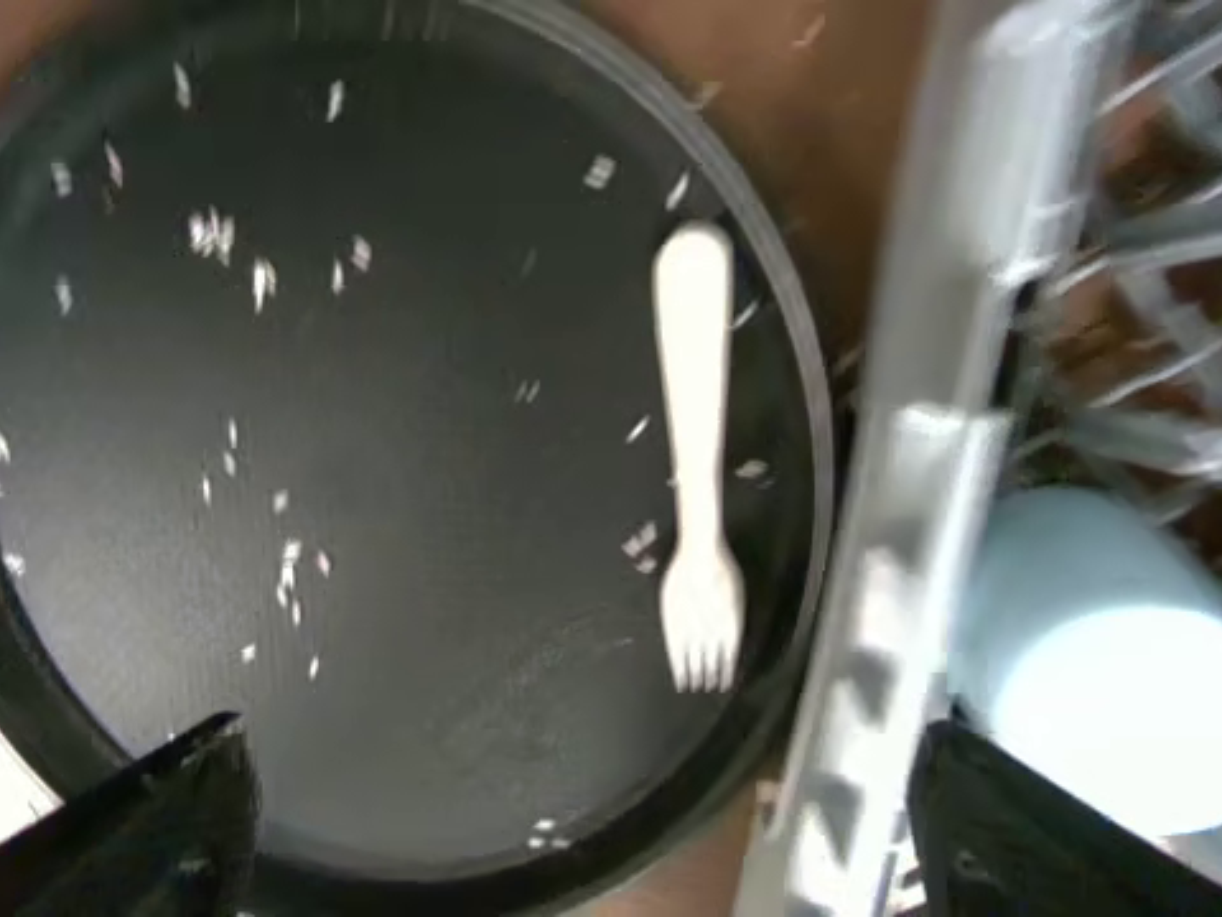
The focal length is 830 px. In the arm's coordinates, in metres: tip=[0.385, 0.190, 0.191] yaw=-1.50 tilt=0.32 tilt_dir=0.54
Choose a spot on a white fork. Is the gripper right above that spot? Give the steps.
White fork: pixel (701, 589)
Spot straight below the gripper: (660, 477)
Error right in the picture ~ 0.015 m
Error up in the picture ~ -0.039 m
Picture right, in the arm's axes = (cos(yaw), sin(yaw)) = (cos(-1.50), sin(-1.50)) = (0.071, -0.997)
Picture up, in the arm's axes = (-sin(yaw), cos(yaw)) = (0.997, 0.071)
Move = error right * picture right + error up * picture up = 0.015 * (0.071, -0.997) + (-0.039) * (0.997, 0.071) = (-0.038, -0.018) m
Goal = tip + move = (0.385, 0.190) + (-0.038, -0.018) = (0.347, 0.172) m
Length of the move = sqrt((-0.038)**2 + (-0.018)**2) = 0.042 m
Lined up (within 0.02 m)? 0.042 >= 0.02, so no
